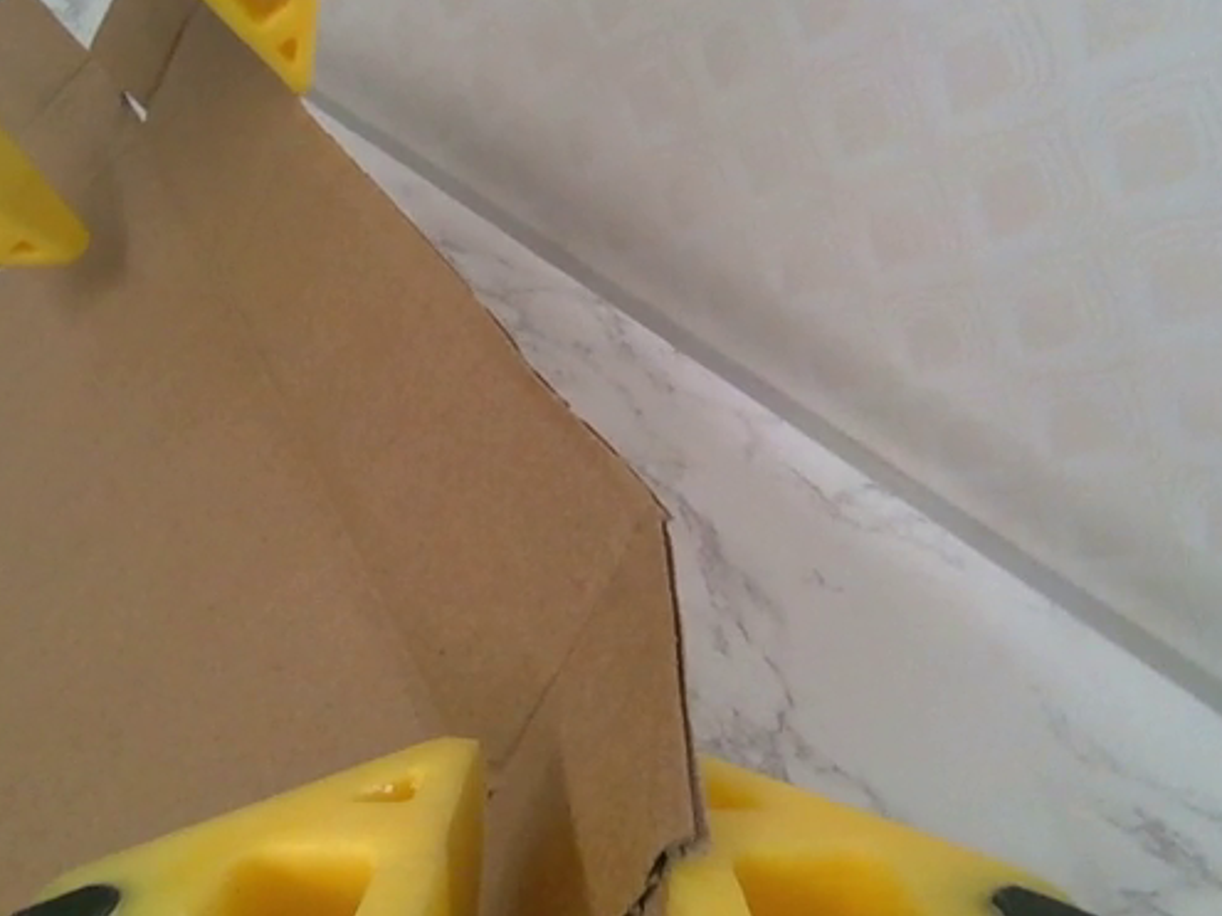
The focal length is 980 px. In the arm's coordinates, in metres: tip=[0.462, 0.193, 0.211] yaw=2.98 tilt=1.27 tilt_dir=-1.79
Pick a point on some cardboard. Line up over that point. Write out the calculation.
Cardboard: pixel (193, 519)
Where the gripper would land: below the picture
Gap right in the picture ~ -0.064 m
Gap up in the picture ~ 0.088 m
Picture right, in the arm's axes = (cos(yaw), sin(yaw)) = (cos(2.98), sin(2.98)) = (-0.987, 0.161)
Picture up, in the arm's axes = (-sin(yaw), cos(yaw)) = (-0.161, -0.987)
Move = gap right * picture right + gap up * picture up = -0.064 * (-0.987, 0.161) + 0.088 * (-0.161, -0.987) = (0.049, -0.097) m
Goal = tip + move = (0.462, 0.193) + (0.049, -0.097) = (0.511, 0.096) m
Distance to move = sqrt(0.049**2 + (-0.097)**2) = 0.109 m
Lined up to begin with (within 0.02 m)? 0.109 >= 0.02, so no
